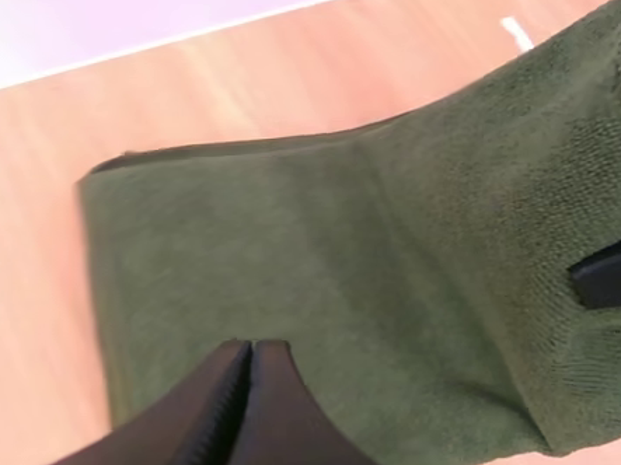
the spot at pixel (366,126) range from camera - 343 millimeters
distance camera to the spot at pixel (352,355) - 292 millimeters
distance from camera to the spot at pixel (602,122) - 155 millimeters
the spot at pixel (578,315)–the spot at pixel (366,126) distance - 196 millimeters
est. distance the spot at pixel (567,278) to the spot at pixel (457,388) - 126 millimeters
